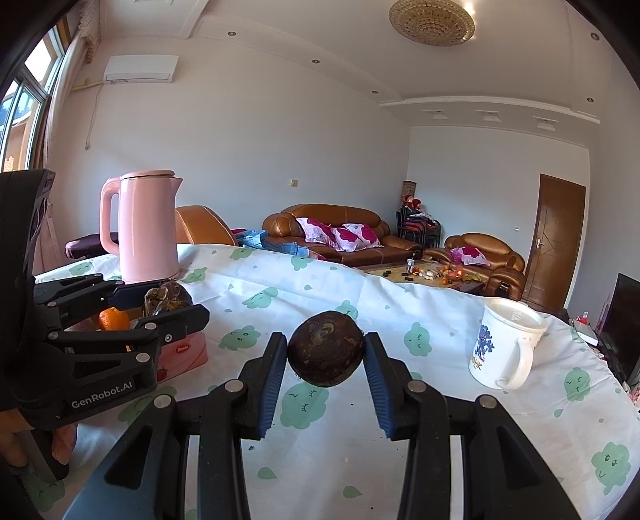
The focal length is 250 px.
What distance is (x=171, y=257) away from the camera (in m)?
0.435

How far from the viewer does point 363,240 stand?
3.004 metres

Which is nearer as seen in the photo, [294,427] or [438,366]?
[294,427]

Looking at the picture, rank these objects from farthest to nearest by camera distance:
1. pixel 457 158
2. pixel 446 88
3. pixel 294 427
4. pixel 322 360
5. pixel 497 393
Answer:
pixel 457 158 > pixel 446 88 > pixel 497 393 > pixel 294 427 > pixel 322 360

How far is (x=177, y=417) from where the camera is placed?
0.200 ft

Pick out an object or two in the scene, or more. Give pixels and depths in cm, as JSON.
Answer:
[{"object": "pink box", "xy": [186, 354], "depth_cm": 21.9}, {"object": "green-patterned tablecloth", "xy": [399, 304], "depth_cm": 38.2}, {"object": "white mug", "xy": [503, 346], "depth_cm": 21.8}, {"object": "orange", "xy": [114, 319], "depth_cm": 22.5}]

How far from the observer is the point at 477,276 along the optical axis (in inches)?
80.58

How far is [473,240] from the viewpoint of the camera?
10.486 ft

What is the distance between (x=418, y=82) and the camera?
8.161 ft

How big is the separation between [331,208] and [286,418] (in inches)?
123.03

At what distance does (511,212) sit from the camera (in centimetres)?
299.7

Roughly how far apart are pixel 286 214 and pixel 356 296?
8.110 feet

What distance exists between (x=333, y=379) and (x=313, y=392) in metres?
0.140

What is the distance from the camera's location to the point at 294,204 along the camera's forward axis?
119.23 inches

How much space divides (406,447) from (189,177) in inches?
105.79

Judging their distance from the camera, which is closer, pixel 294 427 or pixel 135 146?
pixel 294 427

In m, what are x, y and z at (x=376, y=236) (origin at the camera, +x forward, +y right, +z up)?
(3.417, 0.761, 0.560)

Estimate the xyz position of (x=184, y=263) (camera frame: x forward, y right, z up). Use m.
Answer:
(0.501, -0.318, 0.027)
